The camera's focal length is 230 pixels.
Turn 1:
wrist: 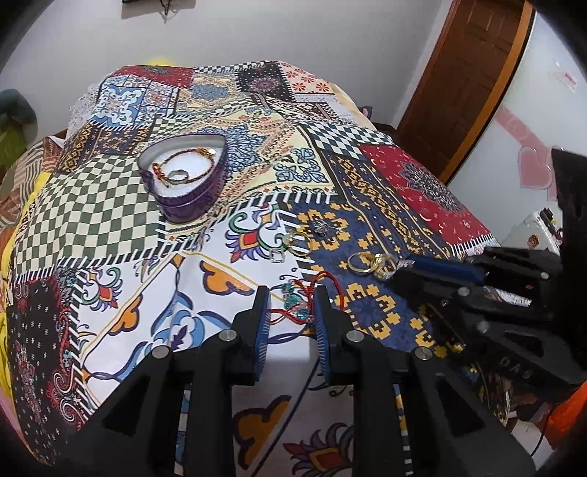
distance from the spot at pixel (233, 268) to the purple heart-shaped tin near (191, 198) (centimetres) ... 8.3
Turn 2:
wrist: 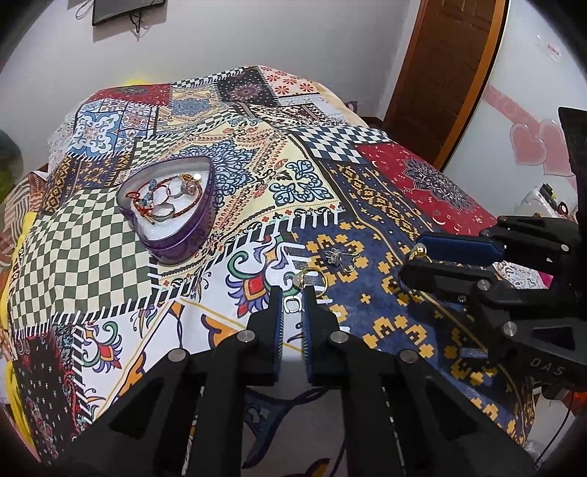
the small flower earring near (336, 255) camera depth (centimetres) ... 14.7
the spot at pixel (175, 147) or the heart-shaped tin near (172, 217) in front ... heart-shaped tin near (172, 217)
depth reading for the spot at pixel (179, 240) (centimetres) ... 15.3
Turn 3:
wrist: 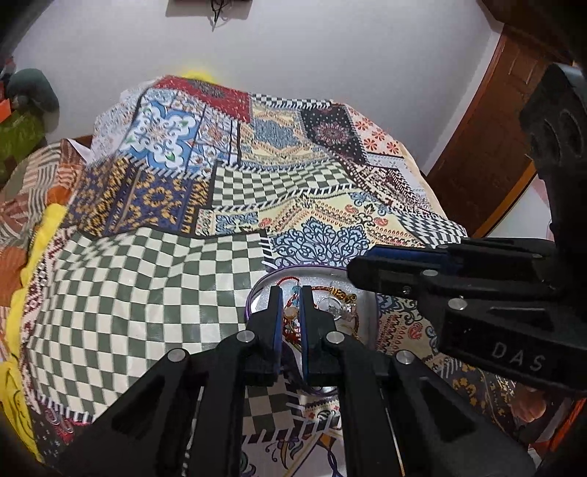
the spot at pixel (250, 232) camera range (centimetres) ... 23.7
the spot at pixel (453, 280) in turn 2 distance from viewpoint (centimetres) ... 8.8
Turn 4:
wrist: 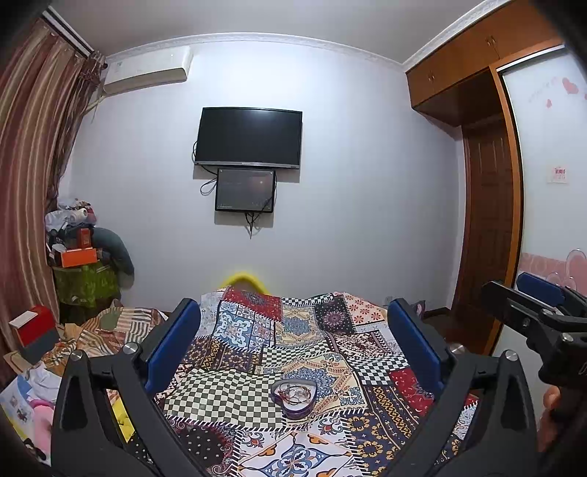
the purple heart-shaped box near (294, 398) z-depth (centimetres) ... 37.7
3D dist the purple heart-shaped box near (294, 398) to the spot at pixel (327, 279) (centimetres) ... 133.5
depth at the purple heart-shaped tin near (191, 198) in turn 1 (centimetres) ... 17.6
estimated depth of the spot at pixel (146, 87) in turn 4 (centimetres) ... 126.7
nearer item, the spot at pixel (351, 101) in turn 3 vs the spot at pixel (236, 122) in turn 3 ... spot at pixel (236, 122) in turn 3
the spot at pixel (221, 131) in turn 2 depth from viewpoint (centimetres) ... 28.6
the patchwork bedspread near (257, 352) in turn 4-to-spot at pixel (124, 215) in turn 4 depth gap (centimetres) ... 75.1
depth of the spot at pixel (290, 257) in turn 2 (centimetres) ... 14.0
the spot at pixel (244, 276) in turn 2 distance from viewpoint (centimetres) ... 13.0
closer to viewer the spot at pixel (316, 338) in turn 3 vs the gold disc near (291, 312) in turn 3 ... spot at pixel (316, 338) in turn 3
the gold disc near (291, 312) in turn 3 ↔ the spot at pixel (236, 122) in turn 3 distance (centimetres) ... 41.7
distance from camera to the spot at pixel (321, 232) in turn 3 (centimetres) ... 23.6
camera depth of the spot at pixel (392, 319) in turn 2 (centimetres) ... 11.5
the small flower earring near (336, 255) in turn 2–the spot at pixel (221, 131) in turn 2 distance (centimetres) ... 25.1
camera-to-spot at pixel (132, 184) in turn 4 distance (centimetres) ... 135.8
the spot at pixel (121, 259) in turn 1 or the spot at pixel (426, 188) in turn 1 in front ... spot at pixel (121, 259) in turn 1
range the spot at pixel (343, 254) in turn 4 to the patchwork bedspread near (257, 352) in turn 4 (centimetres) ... 119.3
